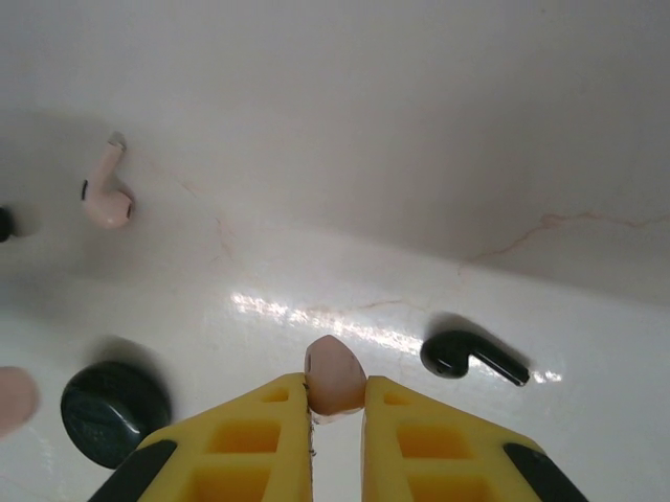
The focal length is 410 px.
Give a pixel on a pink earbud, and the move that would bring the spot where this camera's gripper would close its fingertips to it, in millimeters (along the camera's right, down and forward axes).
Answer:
(335,377), offset (-1, -8, -10)

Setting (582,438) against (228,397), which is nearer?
(582,438)

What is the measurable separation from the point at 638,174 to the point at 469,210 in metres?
0.04

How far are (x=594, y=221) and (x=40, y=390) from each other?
0.841 feet

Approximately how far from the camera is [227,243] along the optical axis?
15.1 cm

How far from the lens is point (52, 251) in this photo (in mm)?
181

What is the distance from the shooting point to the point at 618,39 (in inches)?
3.95

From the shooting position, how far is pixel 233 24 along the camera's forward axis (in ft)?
0.42

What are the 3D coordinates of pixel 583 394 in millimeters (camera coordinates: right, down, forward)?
(77, 45, 125)

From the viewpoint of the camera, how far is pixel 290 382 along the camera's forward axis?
0.280 ft

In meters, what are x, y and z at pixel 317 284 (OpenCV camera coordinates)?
(-0.005, 0.012, 0.144)

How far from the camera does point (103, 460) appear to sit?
176 millimetres

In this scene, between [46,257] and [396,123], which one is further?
[46,257]

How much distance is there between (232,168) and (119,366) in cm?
10.4

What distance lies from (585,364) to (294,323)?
9.5 cm

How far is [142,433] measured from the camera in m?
0.17

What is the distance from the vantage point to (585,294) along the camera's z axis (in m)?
0.12

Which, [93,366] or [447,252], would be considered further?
[93,366]

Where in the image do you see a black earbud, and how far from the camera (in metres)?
(448, 350), 0.126 metres
